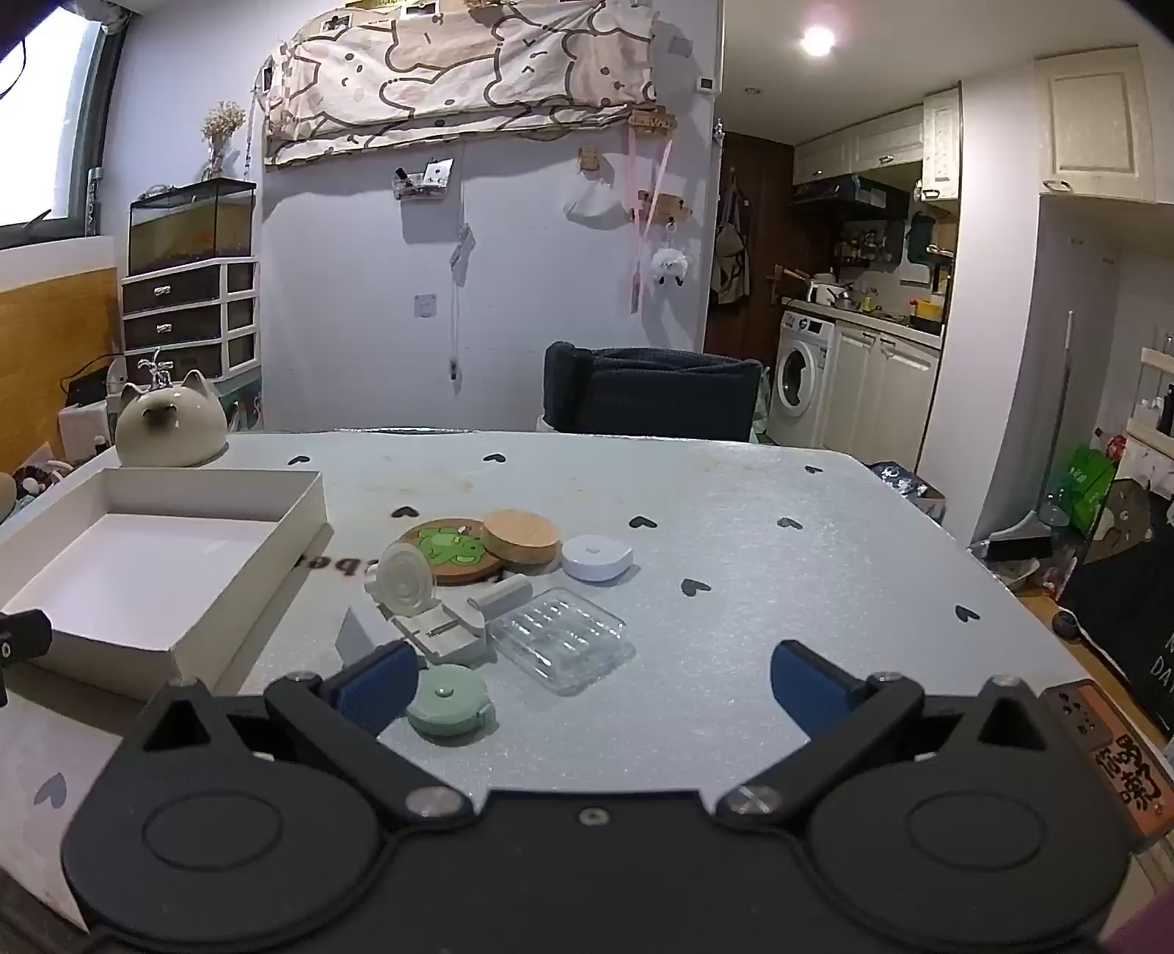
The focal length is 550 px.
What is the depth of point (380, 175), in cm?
105.7
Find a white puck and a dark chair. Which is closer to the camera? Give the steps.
White puck: pixel (596, 558), depth ≈ 43.5 cm
Dark chair: pixel (650, 393), depth ≈ 89.1 cm
Comparison: 43.5 < 89.1
Closer: white puck
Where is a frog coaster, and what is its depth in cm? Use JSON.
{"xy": [448, 547], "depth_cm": 44.8}
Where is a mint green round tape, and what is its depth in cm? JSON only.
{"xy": [448, 703], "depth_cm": 28.5}
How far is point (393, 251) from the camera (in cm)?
115.1
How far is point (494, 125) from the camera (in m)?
1.003
